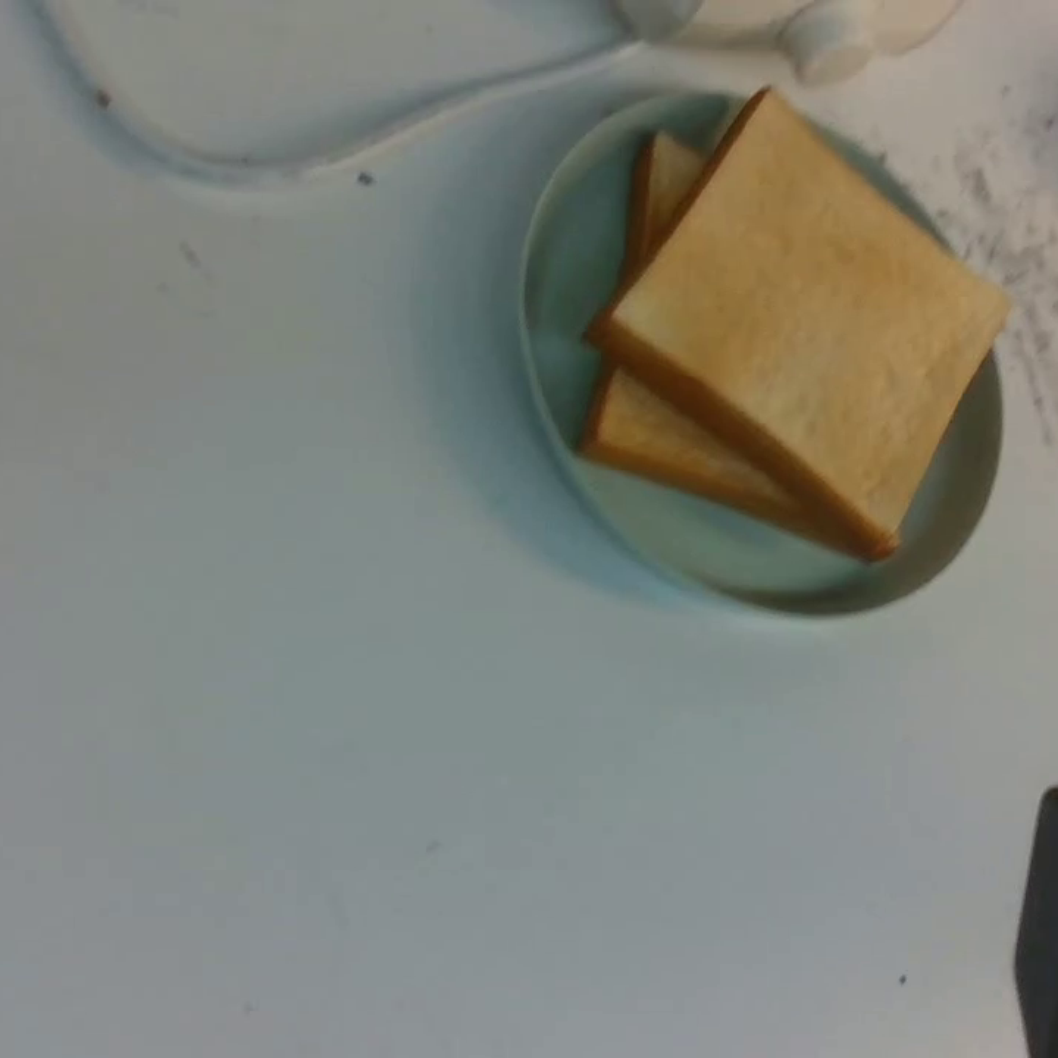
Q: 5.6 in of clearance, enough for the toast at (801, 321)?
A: Yes.
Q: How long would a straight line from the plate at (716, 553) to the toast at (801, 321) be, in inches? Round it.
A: Roughly 3 in.
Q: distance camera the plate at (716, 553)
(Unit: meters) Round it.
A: Roughly 0.42 m.
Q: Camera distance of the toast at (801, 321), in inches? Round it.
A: Roughly 17 in.
